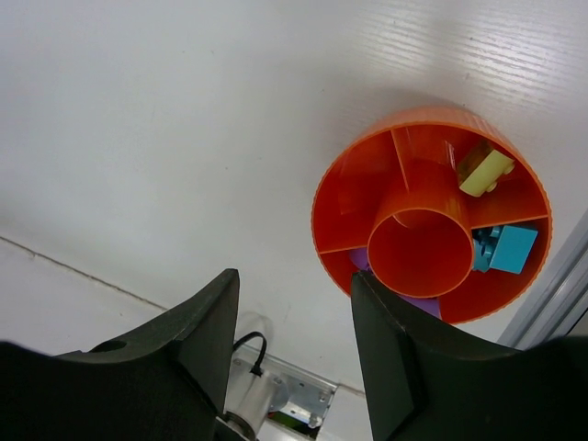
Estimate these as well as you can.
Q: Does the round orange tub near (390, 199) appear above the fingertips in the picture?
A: Yes
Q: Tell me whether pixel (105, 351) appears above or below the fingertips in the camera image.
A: Below
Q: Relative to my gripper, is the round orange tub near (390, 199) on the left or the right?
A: Right
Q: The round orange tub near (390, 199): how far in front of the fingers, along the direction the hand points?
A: 81 mm
